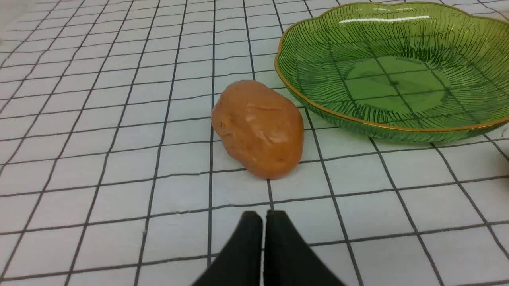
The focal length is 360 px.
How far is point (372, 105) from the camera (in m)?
0.356
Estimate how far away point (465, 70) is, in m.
0.383
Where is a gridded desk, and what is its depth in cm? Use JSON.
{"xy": [99, 119], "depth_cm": 37.1}
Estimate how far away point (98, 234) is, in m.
0.266
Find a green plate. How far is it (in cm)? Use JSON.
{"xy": [393, 72], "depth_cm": 39.7}
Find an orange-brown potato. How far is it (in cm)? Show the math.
Pixel: (259, 129)
Opposite edges: (220, 95), (299, 161)
Apparent span = √((299 − 220)² + (161 − 95)²) = 103 px
Real span ≈ 8.3 cm
Distance = focal length × real span / apparent span = 360 × 8.3 / 103 = 29.0 cm
